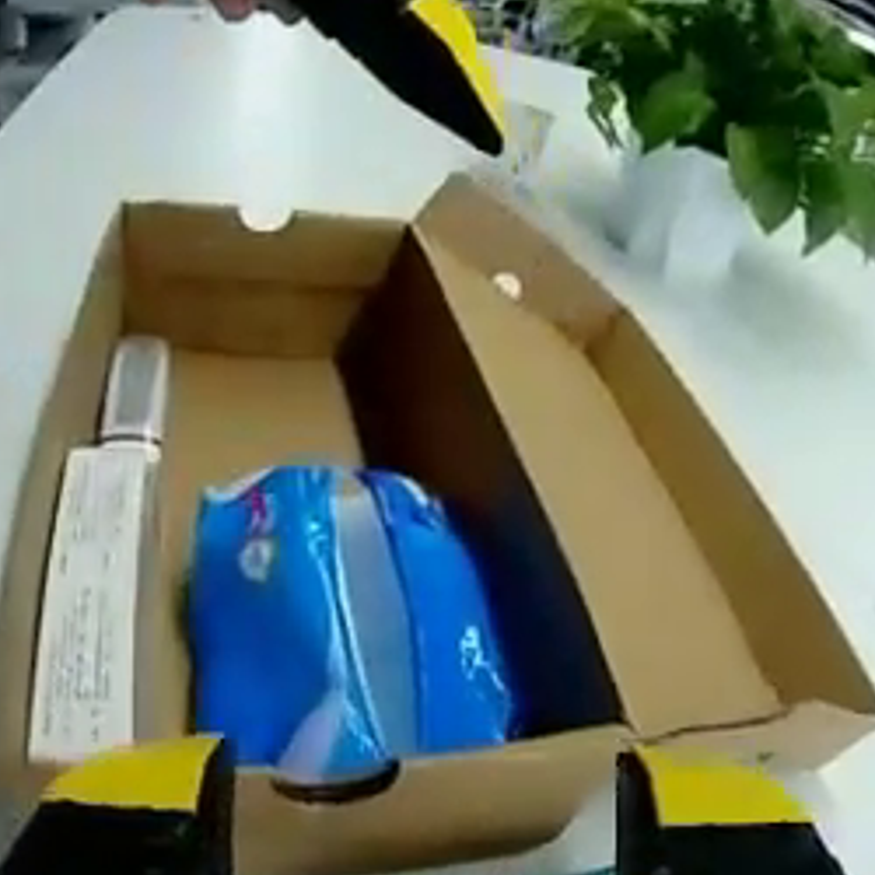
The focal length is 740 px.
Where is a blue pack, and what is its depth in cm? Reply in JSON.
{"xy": [341, 624], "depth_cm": 20.7}
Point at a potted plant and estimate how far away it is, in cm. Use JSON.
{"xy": [754, 117], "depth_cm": 53.0}
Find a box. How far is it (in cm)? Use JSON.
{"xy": [442, 348], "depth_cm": 31.6}
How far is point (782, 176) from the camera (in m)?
0.541
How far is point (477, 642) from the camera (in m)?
0.222
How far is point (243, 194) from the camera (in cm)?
59.0
